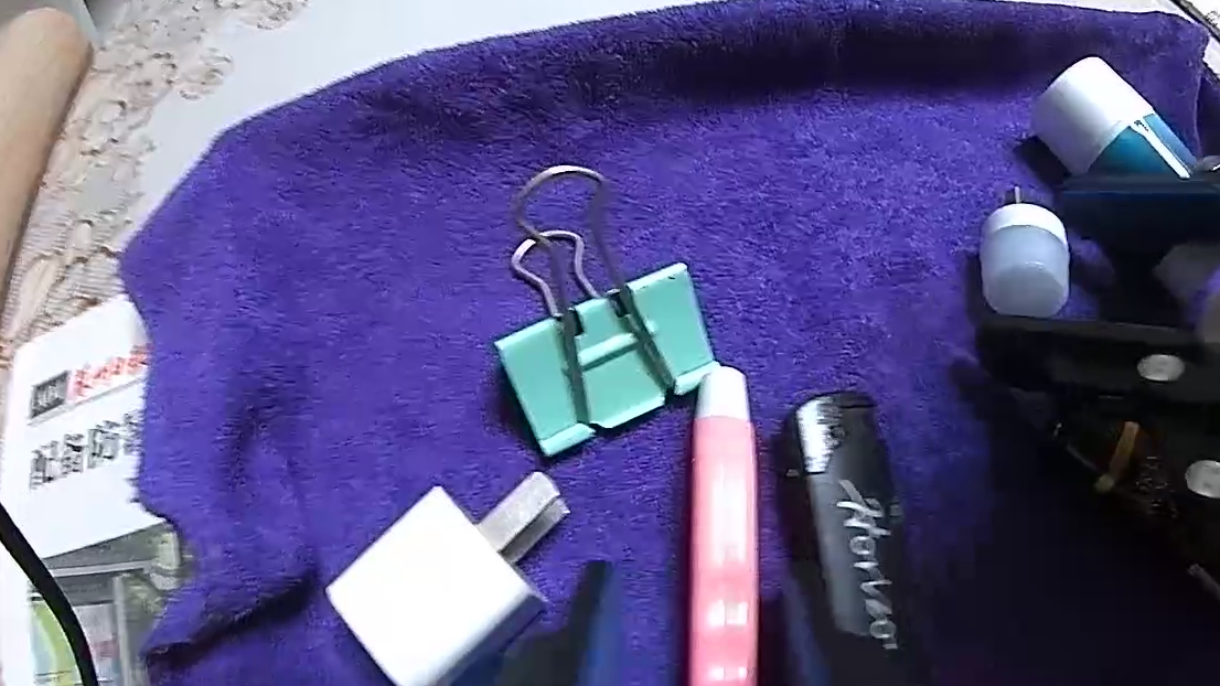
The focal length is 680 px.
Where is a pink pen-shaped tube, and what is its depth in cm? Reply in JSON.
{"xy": [723, 615], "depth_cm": 11.6}
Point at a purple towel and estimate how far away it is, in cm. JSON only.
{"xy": [822, 174], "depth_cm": 17.4}
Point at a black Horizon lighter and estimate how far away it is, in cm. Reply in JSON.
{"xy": [849, 527], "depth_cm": 12.4}
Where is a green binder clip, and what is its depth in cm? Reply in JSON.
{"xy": [607, 362], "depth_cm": 13.4}
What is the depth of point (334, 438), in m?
0.14
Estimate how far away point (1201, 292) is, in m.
0.16
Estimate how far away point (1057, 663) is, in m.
0.13
